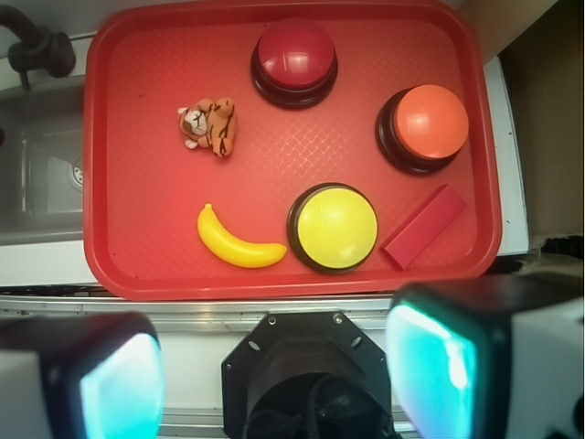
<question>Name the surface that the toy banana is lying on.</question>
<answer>A red plastic tray</answer>
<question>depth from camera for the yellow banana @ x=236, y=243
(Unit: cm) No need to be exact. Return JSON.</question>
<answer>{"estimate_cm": 28}</answer>
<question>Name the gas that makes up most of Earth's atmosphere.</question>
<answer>Nitrogen</answer>
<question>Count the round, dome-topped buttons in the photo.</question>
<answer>Three</answer>
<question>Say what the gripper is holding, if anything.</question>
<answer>Nothing</answer>
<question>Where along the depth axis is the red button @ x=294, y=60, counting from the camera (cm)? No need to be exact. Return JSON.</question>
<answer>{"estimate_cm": 27}</answer>
